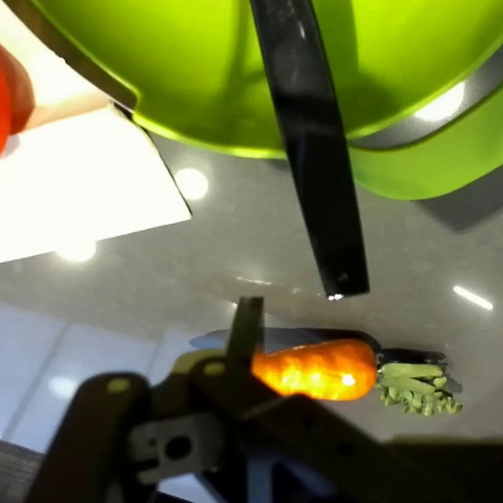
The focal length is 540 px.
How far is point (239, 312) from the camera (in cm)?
14.4
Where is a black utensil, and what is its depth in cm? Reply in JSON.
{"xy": [315, 161], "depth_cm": 18.3}
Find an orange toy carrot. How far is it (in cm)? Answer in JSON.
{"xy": [315, 368], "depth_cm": 34.5}
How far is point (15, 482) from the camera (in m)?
2.481
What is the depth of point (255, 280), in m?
0.351
